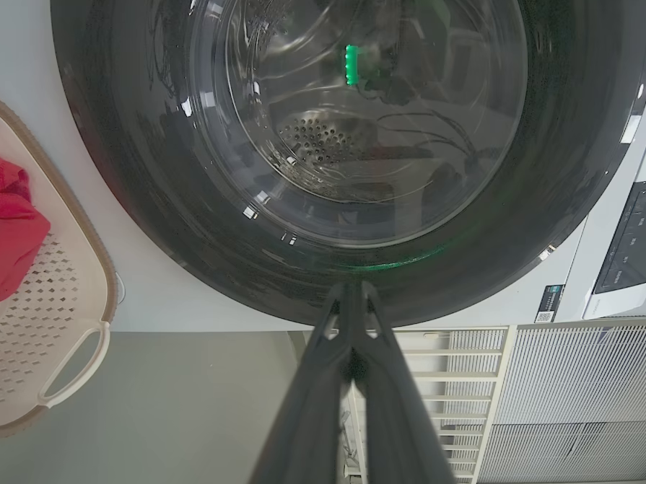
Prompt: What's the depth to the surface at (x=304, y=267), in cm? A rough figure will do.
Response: Roughly 45 centimetres.

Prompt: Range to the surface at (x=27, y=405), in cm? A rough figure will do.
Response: Roughly 38 centimetres.

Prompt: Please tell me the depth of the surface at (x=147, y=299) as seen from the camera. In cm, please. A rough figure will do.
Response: Roughly 49 centimetres.

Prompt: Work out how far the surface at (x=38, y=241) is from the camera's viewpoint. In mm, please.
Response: Roughly 432 millimetres.

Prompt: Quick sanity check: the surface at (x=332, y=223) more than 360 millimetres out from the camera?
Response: Yep.

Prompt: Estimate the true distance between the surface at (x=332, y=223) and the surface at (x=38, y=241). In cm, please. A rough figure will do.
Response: Roughly 35 centimetres.

